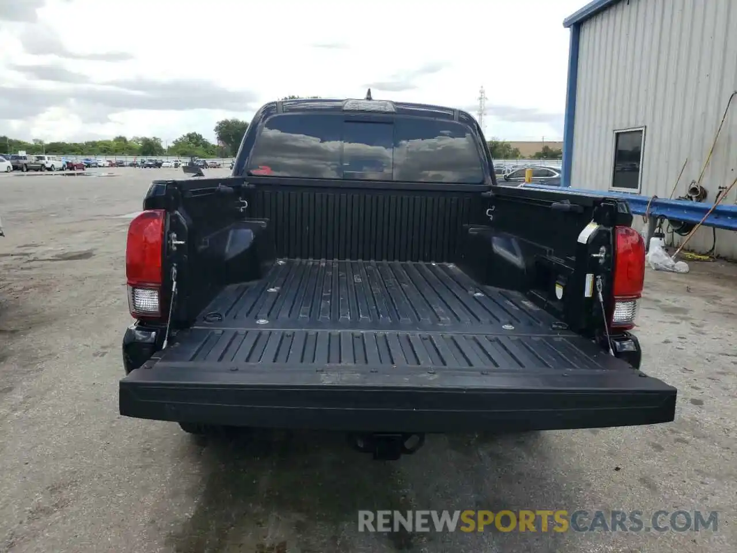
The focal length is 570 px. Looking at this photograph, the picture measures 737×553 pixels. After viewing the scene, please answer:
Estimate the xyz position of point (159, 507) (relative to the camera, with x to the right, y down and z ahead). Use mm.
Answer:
(-1083, 1196, 2980)

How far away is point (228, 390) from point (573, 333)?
1826 millimetres

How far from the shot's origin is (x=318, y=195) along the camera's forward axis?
4711 millimetres

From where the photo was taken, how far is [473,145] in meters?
4.90

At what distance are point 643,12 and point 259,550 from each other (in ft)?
42.6

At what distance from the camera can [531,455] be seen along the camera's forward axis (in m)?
3.62

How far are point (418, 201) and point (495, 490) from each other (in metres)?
2.37

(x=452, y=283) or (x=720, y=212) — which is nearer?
(x=452, y=283)

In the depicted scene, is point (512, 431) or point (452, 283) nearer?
point (512, 431)

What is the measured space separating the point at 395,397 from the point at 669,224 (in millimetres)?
10810

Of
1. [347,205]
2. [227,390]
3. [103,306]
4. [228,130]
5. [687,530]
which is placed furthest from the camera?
[228,130]

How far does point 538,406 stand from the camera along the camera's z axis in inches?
90.8

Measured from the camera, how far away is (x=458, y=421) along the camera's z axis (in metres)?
2.30

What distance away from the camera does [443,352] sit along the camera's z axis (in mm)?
2742

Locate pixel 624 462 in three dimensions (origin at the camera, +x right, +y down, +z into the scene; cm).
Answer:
(157, 114, 352)

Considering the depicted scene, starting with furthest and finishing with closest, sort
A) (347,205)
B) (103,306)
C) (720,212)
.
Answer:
(720,212)
(103,306)
(347,205)

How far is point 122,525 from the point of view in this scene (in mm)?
2826

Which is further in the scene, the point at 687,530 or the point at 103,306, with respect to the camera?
the point at 103,306

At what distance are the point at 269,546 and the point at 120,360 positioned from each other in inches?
115

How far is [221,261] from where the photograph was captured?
369 centimetres

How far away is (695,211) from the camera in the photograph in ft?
31.0

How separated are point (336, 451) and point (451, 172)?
2489 mm

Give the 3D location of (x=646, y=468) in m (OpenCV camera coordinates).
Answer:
(1.67, 1.15, 3.45)
